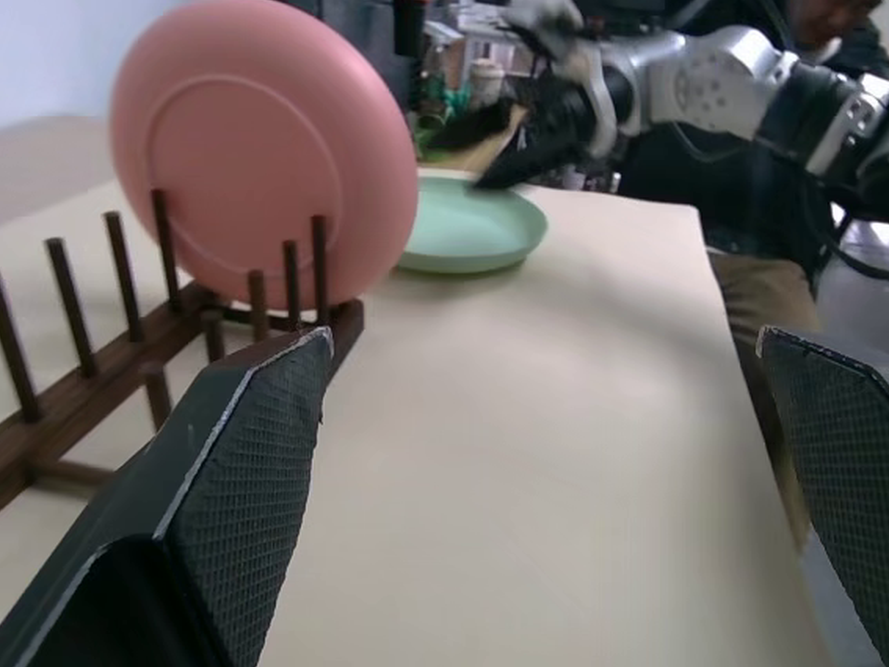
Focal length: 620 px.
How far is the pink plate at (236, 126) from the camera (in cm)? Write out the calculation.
Real size ≈ 17.3 cm
Edge pixels: (144, 34), (384, 273)
Size in the image = √((384 − 144)² + (273 − 34)²) = 339 px
Distance from the camera = focal length × real size / size in the image = 620 × 17.3 / 339 = 31.6 cm
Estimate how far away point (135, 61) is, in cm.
31.2
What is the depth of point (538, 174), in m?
0.451
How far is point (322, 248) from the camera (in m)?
0.331
